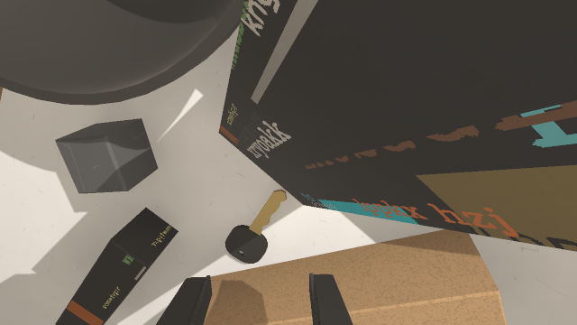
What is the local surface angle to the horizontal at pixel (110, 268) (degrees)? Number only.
0
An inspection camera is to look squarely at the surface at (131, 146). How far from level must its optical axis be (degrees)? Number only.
0
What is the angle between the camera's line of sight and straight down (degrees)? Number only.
26
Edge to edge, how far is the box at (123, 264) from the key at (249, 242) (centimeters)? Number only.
3
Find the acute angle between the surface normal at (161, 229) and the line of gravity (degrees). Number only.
90
